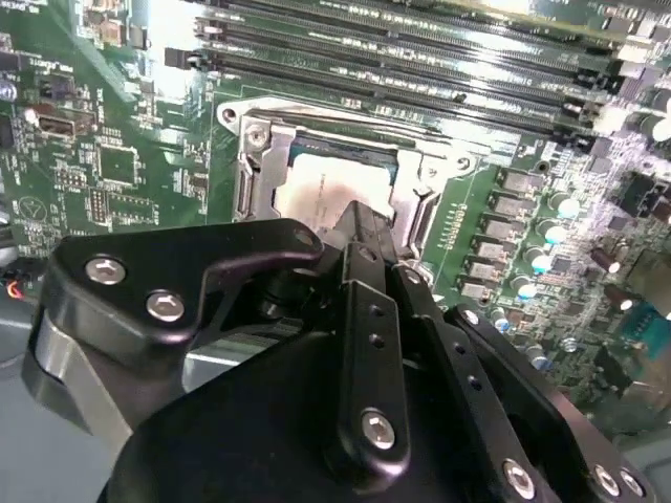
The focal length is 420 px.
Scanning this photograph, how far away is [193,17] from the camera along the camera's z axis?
0.14 m

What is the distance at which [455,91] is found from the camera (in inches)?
6.00

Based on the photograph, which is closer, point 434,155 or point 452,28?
point 452,28

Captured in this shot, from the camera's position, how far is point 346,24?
0.470ft

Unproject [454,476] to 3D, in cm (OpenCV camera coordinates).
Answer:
(2.1, 3.9, 7.1)

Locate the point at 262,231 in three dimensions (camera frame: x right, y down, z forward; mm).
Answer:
(-19, -5, 108)

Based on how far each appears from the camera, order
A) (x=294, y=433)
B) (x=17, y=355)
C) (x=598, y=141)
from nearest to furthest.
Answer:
(x=294, y=433)
(x=598, y=141)
(x=17, y=355)

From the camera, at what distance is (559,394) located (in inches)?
4.00

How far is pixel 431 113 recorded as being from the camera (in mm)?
156

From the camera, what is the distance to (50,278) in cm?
6.9

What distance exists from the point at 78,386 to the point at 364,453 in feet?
0.16

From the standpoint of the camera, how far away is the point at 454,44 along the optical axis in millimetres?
145

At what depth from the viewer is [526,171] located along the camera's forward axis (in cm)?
16.7

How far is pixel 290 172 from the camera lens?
16.4 cm

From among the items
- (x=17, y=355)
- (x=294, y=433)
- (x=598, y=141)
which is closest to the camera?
(x=294, y=433)

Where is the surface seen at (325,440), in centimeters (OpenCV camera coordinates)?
(-0.1, 3.0, 6.5)

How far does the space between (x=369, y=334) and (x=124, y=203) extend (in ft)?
0.47

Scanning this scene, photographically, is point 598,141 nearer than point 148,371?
No

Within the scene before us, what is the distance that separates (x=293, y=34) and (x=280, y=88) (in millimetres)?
19

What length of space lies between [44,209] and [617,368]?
0.28 meters

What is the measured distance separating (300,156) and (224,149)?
0.03 metres

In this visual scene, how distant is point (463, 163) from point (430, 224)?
1.10 inches

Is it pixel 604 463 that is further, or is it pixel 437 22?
pixel 437 22
